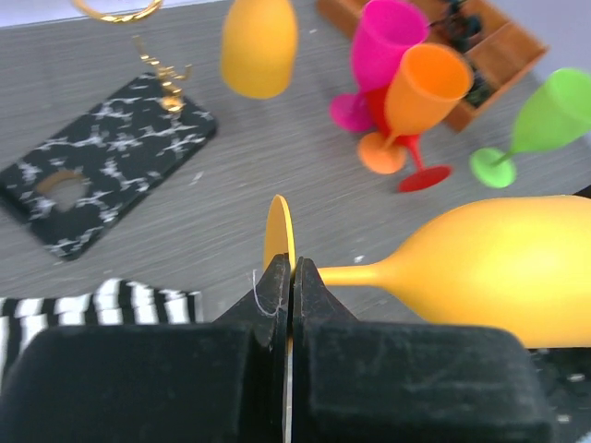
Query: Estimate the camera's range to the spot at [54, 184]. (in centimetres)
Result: 44.0 cm.
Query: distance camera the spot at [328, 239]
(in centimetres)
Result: 48.0 cm.
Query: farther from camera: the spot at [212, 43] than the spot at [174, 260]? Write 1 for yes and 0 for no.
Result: 1
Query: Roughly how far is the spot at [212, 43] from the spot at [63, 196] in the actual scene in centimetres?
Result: 33.1 cm.
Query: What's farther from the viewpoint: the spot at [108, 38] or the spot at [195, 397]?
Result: The spot at [108, 38].
